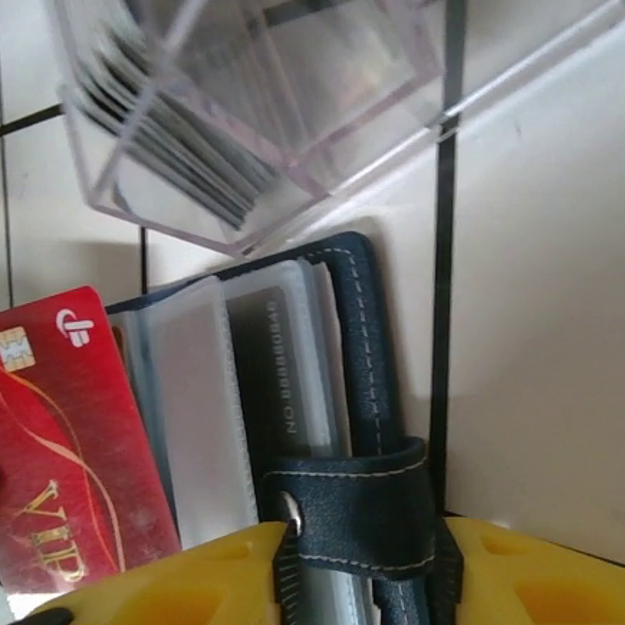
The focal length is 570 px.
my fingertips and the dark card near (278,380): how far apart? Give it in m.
0.038

